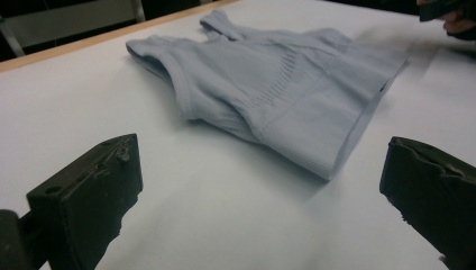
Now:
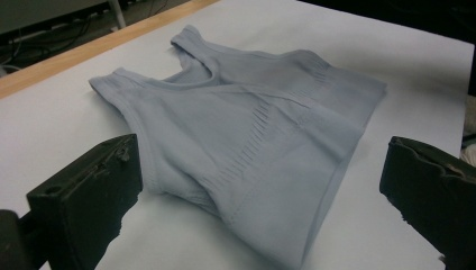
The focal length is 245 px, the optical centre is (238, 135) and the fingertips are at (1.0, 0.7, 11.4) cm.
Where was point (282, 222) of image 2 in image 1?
[311, 139]
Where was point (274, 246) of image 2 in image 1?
[305, 152]
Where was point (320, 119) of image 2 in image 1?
[346, 65]
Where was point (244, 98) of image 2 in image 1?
[272, 48]
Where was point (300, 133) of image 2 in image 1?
[326, 78]
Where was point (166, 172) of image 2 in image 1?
[199, 97]
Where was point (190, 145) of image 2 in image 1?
[221, 79]
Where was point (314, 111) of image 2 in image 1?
[340, 59]
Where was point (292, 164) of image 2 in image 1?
[319, 102]
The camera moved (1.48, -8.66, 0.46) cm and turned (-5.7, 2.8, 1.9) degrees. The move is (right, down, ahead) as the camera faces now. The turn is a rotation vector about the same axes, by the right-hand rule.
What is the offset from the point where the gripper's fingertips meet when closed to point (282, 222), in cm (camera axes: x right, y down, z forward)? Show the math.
Match in image 1: (311, 139)
Lens distortion: small
With the camera's turn undone = (311, 139) rotated by (5.7, -2.8, -1.9) degrees = (298, 112)
Disparity in y = 112 − 222 = -110 px
Pixels from centre = 112 − 135 = -23 px
Depth = (focal length × move down − pixels from centre × move ahead) ÷ disparity = (245 × (-8.66) − (-23) × 0.46) ÷ (-110) = (-2121.7 − (-10.58)) ÷ (-110) = -2111.12 ÷ (-110) = 19.2 cm
Right of the camera = (x − centre x) × depth ÷ focal length = (282 − 238) × 19.2 ÷ 245 = 3.4 cm
Down from the camera = (y − centre y) × depth ÷ focal length = (222 − 135) × 19.2 ÷ 245 = 6.8 cm
Offset = (right, down, depth) − fingertips = (3.4, 6.8, 19.2) − (1.0, 0.7, 11.4) = (2.4, 6.1, 7.8) cm
Would closing now pinch that exact spot? no
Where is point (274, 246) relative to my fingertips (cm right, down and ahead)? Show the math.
Match in image 1: (305, 152)
Lens distortion: small
With the camera's turn undone = (305, 152) rotated by (5.7, -2.8, -1.9) degrees = (292, 126)
Disparity in y = 126 − 246 = -120 px
Pixels from centre = 126 − 135 = -9 px
Depth = (focal length × move down − pixels from centre × move ahead) ÷ disparity = (245 × (-8.66) − (-9) × 0.46) ÷ (-120) = (-2121.7 − (-4.14)) ÷ (-120) = -2117.56 ÷ (-120) = 17.6 cm
Right of the camera = (x − centre x) × depth ÷ focal length = (274 − 238) × 17.6 ÷ 245 = 2.6 cm
Down from the camera = (y − centre y) × depth ÷ focal length = (246 − 135) × 17.6 ÷ 245 = 8.0 cm
Offset = (right, down, depth) − fingertips = (2.6, 8.0, 17.6) − (1.0, 0.7, 11.4) = (1.6, 7.3, 6.2) cm
Would closing now pinch that exact spot? no
